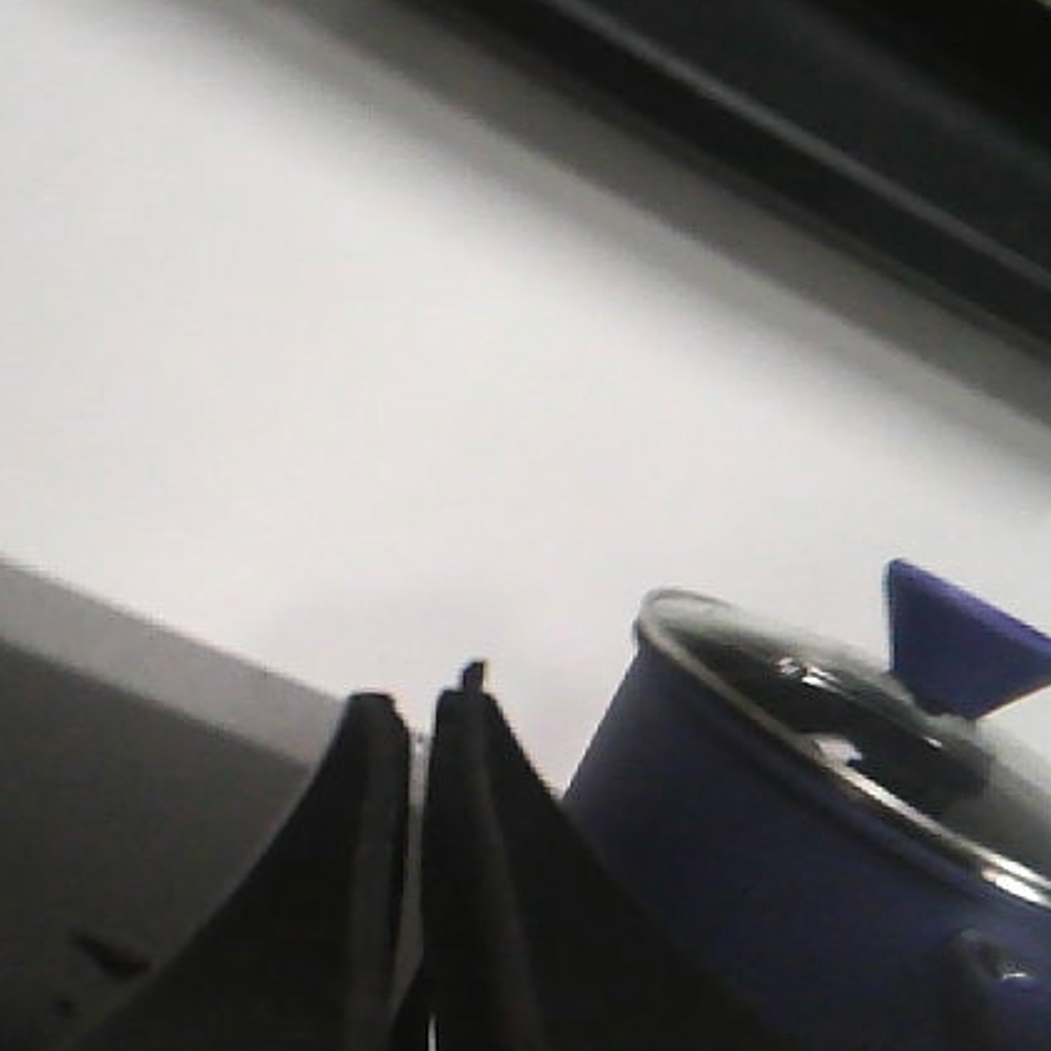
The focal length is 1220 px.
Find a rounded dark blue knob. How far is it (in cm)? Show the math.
Location: (967, 656)
Endpoints: (937, 710), (989, 605)
Span in the image = sqrt((989 - 937)^2 + (710 - 605)^2) = 117 px
Physical span ≈ 3.4 cm
Distance = focal length * physical span / span in the image = 1220 * 3.4 / 117 = 35.5 cm
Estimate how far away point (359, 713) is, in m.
0.10
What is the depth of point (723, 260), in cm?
59.2
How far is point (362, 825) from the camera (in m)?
0.09
